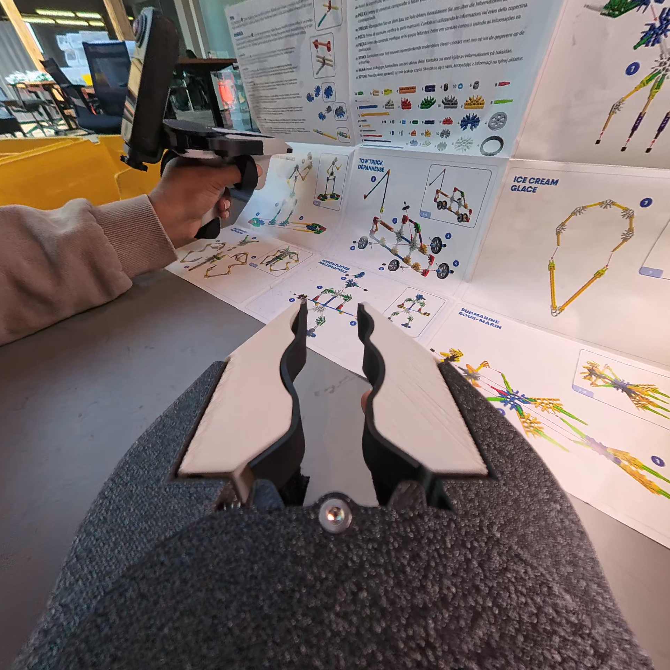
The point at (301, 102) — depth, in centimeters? 36.4 cm
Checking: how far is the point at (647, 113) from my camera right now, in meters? 0.204 m
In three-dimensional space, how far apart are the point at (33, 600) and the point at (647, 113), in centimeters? 48.1 cm
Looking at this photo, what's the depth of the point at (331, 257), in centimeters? 38.2 cm
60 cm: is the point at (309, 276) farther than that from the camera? no
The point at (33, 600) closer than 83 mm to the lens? no
